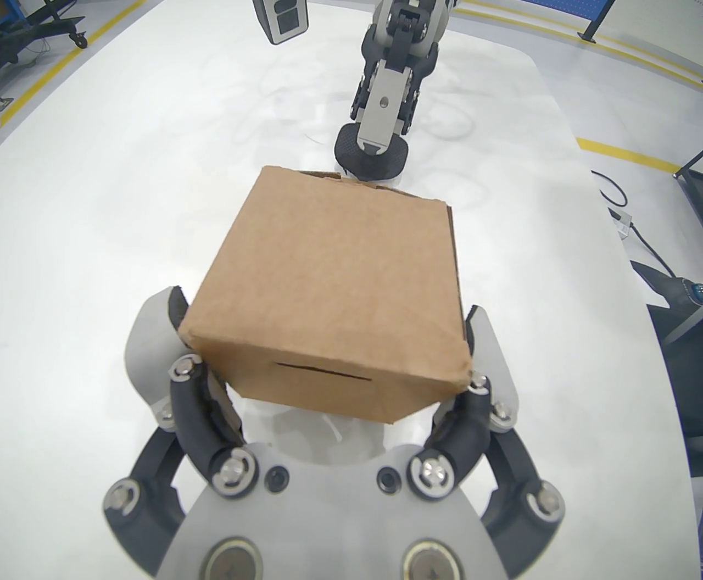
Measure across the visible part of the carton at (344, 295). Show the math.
Actual span: about 8.3 cm
Opposite edges: (209, 270), (462, 318)
Apparent span = sqrt((462 - 209)^2 + (318 - 270)^2) = 258 px
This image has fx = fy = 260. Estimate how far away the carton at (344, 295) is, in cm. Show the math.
Distance = focal length * actual span / apparent span = 260 * 8.3 / 258 = 8.4 cm
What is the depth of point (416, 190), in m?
0.225
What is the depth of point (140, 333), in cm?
8.3
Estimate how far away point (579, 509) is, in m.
0.129
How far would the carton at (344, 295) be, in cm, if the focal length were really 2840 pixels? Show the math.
Distance = focal length * actual span / apparent span = 2840 * 8.3 / 258 = 91.4 cm
